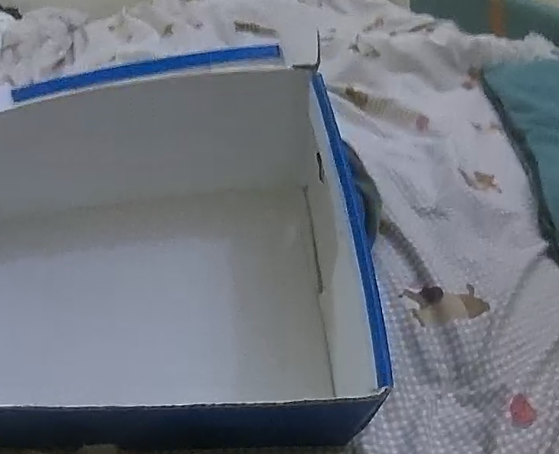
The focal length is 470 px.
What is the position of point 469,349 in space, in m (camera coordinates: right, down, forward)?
(0.148, 0.083, 0.333)

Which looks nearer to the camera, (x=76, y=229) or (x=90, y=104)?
(x=90, y=104)

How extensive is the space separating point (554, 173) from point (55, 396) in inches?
21.39

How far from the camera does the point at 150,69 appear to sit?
54.3 cm

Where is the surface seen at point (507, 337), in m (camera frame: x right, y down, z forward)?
(0.180, 0.071, 0.331)

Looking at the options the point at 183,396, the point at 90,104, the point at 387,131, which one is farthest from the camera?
the point at 387,131

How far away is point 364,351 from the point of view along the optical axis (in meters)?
0.223

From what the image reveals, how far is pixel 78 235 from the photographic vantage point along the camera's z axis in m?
0.385

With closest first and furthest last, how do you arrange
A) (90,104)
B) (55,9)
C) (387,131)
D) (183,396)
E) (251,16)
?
(183,396), (90,104), (387,131), (251,16), (55,9)

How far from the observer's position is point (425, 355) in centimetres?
33.4

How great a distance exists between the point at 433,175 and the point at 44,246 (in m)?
0.408

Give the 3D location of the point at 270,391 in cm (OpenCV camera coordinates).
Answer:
(-0.5, 10.9, 30.0)

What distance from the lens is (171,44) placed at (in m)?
1.044

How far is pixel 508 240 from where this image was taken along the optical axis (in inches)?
16.67

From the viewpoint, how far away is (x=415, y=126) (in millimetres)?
626

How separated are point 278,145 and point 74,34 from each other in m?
1.198

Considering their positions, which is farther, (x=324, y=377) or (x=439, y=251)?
(x=439, y=251)

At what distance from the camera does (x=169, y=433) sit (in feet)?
0.733

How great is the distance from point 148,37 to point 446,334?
3.372ft

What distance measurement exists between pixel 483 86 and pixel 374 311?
754 millimetres

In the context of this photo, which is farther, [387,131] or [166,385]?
[387,131]

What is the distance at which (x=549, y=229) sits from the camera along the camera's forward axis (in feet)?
1.394

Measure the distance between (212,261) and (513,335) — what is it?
244 mm
